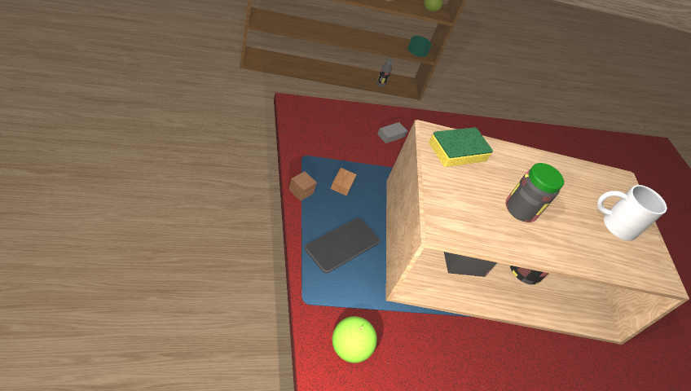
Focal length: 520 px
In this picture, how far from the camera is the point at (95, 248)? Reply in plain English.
Roughly 164.7 cm.

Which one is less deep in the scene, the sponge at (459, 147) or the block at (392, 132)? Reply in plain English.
The sponge is in front.

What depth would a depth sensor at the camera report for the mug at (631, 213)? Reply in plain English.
Roughly 93.3 cm from the viewpoint.

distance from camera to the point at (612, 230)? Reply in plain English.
The depth is 97.3 cm.

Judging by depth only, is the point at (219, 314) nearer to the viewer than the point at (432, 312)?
no

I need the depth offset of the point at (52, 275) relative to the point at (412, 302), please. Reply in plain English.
Roughly 57.8 cm farther from the camera.

